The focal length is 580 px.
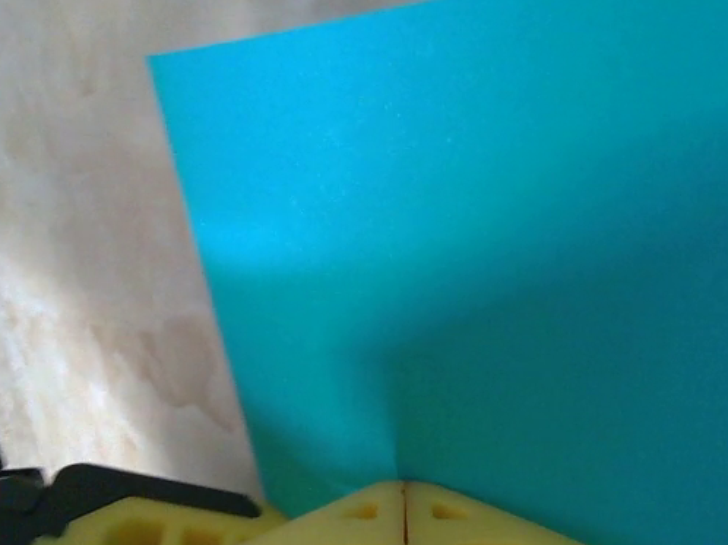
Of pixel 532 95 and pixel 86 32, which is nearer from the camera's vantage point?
pixel 532 95

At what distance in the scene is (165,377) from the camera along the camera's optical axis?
16.0 cm

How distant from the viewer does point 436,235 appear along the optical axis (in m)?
0.077

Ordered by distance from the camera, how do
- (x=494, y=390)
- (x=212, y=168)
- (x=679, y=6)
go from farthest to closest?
(x=212, y=168) > (x=494, y=390) > (x=679, y=6)

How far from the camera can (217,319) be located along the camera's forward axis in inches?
5.26

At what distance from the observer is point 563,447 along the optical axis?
7.3cm

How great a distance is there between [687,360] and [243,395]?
96 millimetres

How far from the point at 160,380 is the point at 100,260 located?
4.2 centimetres

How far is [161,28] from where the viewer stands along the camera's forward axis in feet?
0.416

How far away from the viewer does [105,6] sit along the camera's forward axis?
142mm

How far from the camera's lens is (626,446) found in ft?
0.221

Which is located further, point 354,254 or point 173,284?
point 173,284

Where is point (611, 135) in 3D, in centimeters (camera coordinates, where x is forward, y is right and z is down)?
(5.9, 2.6, -1.4)

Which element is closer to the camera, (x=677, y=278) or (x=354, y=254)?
(x=677, y=278)

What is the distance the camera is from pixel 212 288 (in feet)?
0.419

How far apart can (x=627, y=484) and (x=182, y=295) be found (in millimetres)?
110

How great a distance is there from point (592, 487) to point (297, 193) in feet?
0.200

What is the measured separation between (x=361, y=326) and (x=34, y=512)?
0.068 meters

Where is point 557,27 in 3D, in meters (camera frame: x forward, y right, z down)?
(0.061, 0.021, -0.026)

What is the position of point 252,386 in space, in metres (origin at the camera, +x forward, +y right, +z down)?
(0.126, -0.024, 0.025)

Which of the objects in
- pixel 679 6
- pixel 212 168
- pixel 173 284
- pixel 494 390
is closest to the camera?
pixel 679 6

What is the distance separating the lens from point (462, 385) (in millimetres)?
81
